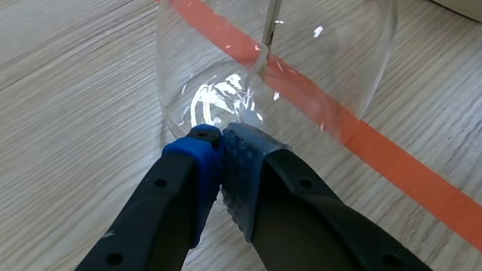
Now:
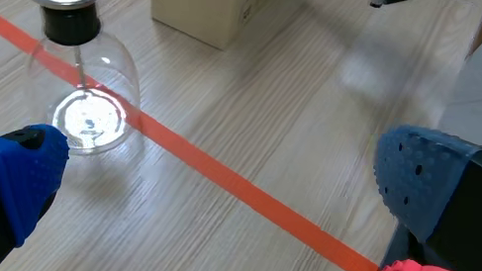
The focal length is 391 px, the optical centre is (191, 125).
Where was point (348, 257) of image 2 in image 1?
out of view
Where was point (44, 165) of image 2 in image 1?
on the gripper
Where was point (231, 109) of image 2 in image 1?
out of view
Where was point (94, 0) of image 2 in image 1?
out of view
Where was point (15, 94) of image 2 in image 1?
[128, 54]
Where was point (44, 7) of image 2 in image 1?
out of view
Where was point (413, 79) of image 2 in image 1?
out of view
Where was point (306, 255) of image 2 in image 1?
out of view
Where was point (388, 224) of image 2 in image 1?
out of view
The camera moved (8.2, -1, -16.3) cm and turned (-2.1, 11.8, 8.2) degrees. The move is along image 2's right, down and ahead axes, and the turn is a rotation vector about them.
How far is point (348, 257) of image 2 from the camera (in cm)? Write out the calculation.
Match in image 1: out of view, so can't triangulate
Estimated depth ≈ 31.2 cm
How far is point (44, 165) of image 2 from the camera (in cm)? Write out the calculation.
Match in image 1: it moves with the camera, so can't triangulate
Estimated depth ≈ 9.8 cm
